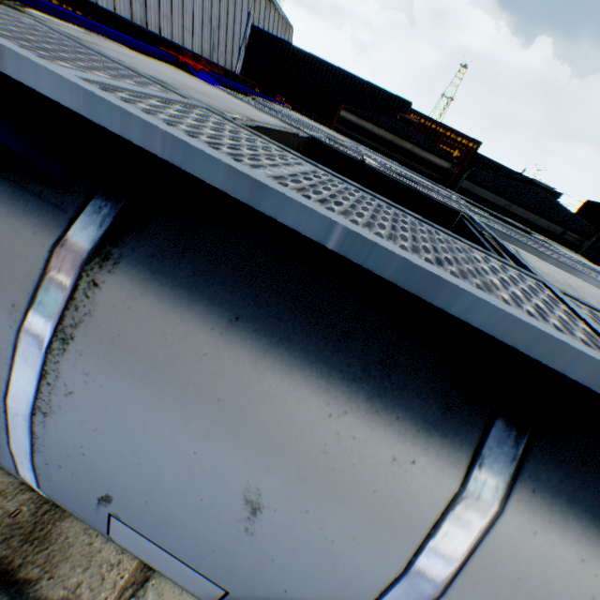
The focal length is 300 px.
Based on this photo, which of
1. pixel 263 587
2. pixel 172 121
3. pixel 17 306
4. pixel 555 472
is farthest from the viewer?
pixel 263 587

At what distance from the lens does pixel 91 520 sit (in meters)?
1.42

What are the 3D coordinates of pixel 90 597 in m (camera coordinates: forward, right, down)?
(2.04, -1.42, 2.02)

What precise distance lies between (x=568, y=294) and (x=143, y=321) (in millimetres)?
1478

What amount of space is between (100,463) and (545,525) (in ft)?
4.93

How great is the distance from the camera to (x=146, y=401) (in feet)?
3.34

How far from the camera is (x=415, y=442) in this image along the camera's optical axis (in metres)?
0.92

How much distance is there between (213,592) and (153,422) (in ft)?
2.99

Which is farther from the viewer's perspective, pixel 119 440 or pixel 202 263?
pixel 119 440

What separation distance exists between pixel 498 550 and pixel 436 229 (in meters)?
1.04

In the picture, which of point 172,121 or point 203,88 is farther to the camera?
point 203,88

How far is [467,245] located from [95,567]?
3.16 meters

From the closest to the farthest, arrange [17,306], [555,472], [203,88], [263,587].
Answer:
[555,472] → [17,306] → [263,587] → [203,88]

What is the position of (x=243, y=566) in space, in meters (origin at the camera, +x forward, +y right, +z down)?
(1.12, -0.21, 0.99)

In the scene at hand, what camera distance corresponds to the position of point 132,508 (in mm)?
1198

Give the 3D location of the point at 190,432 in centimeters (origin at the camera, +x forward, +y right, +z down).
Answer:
(100, -37, 44)

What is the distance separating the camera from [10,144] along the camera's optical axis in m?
1.01

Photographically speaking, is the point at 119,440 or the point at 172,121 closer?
the point at 172,121

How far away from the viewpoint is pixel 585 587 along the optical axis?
877 mm

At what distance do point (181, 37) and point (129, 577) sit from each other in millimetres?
36270

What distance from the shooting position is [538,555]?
2.91 feet

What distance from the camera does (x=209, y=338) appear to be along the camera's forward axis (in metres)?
0.97

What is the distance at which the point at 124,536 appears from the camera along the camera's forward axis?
137 centimetres
